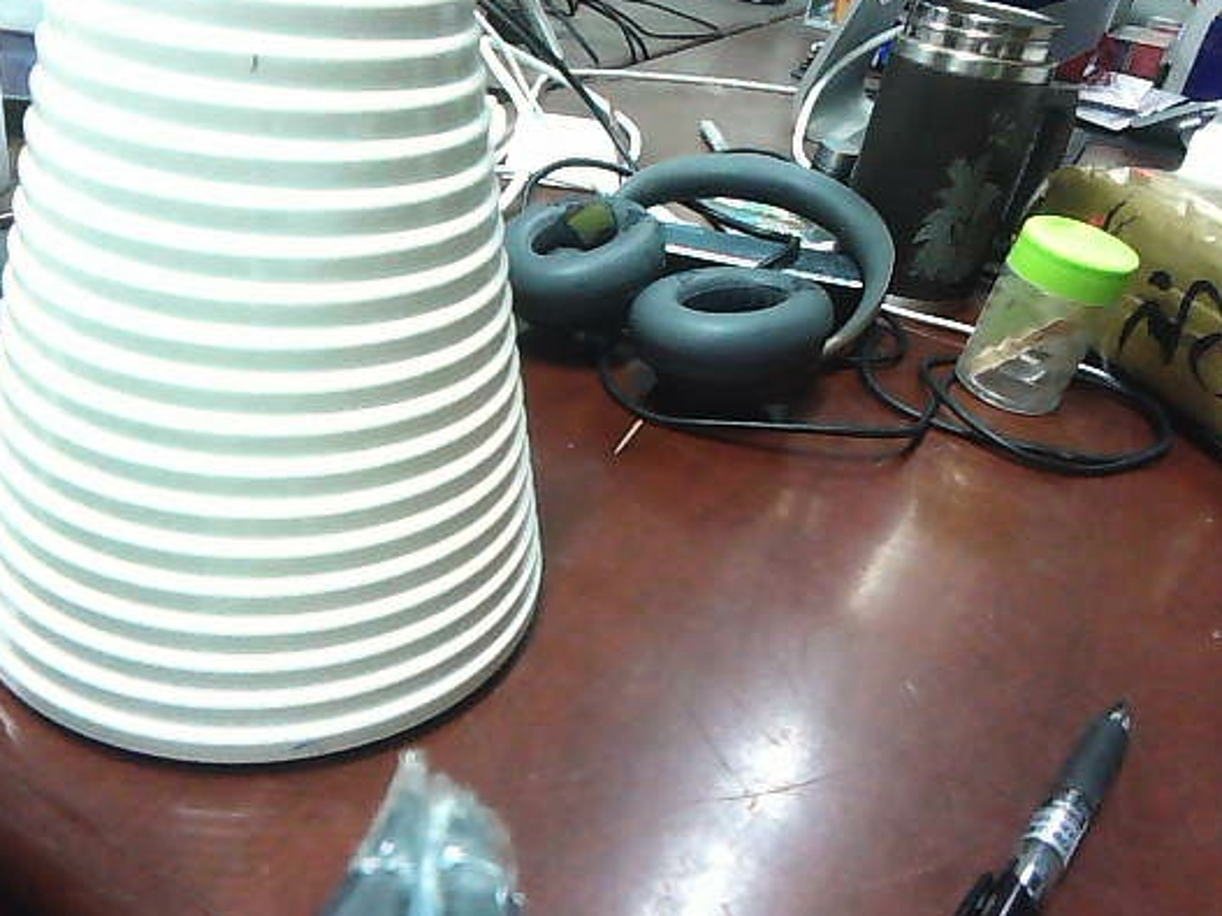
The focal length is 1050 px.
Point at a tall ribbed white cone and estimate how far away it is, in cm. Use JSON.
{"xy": [267, 297], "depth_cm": 22.7}
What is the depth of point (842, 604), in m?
0.349
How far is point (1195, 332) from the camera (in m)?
0.476
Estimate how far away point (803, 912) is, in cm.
24.8
